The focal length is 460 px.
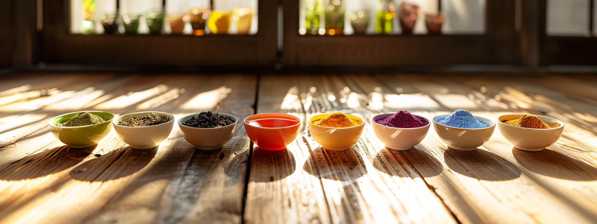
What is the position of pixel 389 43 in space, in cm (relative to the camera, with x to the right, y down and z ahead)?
(51, -38, 255)

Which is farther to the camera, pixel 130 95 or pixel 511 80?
pixel 511 80

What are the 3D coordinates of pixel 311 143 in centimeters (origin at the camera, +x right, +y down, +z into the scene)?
(3, 7, 108)

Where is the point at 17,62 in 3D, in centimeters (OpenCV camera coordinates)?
(-147, -26, 239)

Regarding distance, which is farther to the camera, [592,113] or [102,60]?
[102,60]

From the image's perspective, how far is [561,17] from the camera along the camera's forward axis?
8.39 ft

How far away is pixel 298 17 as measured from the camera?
8.09ft

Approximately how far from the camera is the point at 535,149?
1004 millimetres

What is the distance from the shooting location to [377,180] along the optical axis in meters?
0.84

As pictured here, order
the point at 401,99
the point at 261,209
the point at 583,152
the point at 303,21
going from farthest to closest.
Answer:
the point at 303,21, the point at 401,99, the point at 583,152, the point at 261,209

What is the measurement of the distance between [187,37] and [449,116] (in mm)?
1788

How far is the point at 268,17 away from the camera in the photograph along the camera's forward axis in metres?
2.46

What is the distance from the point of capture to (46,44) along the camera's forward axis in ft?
8.12

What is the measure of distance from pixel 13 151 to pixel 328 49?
1.79m

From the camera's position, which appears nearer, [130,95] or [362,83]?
[130,95]

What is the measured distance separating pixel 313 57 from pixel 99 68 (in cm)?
116

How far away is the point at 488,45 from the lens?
2.56 m

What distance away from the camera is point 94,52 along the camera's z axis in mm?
2492

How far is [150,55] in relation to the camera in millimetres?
2506

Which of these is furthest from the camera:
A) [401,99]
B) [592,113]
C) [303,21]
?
[303,21]

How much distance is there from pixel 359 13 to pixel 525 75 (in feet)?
3.07

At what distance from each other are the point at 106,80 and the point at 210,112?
1323 millimetres

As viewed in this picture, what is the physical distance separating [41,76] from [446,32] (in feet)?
7.05
